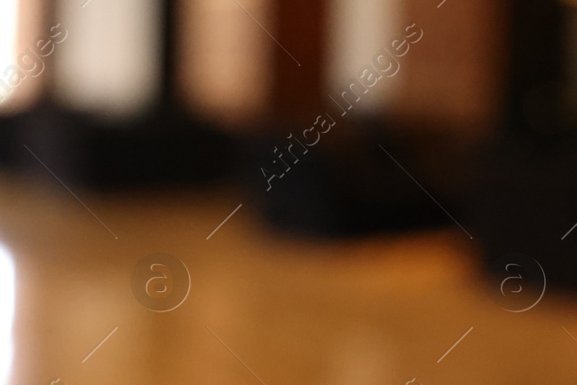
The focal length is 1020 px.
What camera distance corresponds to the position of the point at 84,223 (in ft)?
23.0

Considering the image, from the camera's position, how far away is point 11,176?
921cm

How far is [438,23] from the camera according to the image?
278 inches

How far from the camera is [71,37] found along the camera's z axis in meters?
12.1

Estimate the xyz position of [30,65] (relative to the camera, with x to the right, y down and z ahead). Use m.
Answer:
(-3.22, -1.60, 12.86)

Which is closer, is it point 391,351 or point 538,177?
point 391,351

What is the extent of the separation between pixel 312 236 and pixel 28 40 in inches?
297

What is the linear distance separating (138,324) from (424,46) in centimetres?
351

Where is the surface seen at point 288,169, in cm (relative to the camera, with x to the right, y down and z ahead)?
(0, -15, 659)

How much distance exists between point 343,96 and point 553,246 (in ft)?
12.2

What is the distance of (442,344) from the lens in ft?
14.0

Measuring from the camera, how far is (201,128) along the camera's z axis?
8.53 meters

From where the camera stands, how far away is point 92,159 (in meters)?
8.05

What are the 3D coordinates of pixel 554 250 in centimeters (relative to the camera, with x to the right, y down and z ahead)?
(130, 28, 497)

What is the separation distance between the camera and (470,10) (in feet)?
22.3

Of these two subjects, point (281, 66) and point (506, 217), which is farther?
point (281, 66)

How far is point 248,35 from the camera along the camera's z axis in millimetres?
9090

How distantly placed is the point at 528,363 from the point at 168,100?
22.1ft

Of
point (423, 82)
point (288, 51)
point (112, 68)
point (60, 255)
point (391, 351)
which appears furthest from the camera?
point (112, 68)

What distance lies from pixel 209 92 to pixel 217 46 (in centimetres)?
45

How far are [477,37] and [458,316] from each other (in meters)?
2.64

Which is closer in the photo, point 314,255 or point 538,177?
point 538,177

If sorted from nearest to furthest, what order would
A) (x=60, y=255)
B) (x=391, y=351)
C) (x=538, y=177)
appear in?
(x=391, y=351) → (x=538, y=177) → (x=60, y=255)
